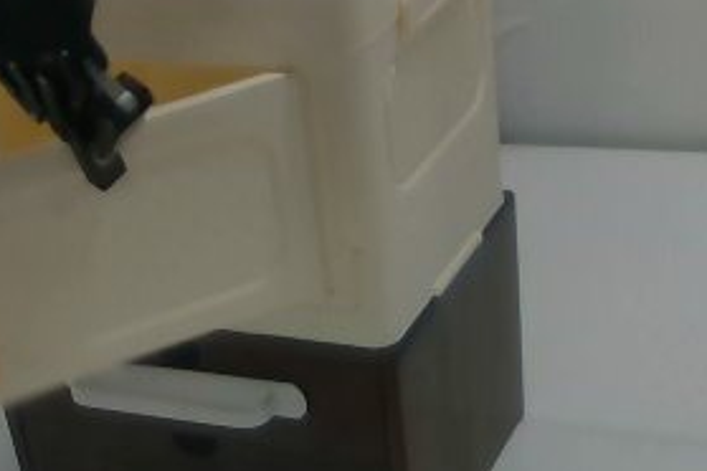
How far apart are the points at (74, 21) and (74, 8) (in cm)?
0.6
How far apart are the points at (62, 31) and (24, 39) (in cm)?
2.0
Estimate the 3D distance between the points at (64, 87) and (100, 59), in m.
0.028
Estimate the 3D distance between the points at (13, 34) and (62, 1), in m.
0.029
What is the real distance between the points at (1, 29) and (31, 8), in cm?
1.9
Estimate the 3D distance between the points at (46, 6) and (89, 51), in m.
0.041
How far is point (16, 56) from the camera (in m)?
0.776
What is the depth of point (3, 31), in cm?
76.1
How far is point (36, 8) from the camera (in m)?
0.755
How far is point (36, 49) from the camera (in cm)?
77.3
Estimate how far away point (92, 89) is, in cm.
80.6
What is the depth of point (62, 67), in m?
0.797
